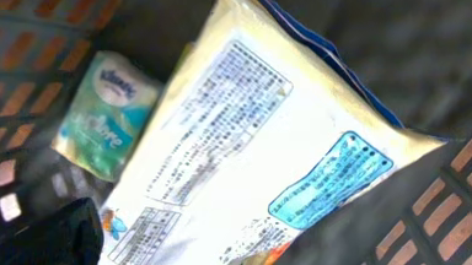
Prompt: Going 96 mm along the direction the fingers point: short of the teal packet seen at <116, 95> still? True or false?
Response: true

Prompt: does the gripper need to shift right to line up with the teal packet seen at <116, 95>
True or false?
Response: false

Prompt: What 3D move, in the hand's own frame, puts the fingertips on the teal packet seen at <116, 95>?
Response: left by 113 mm, down by 52 mm, forward by 155 mm

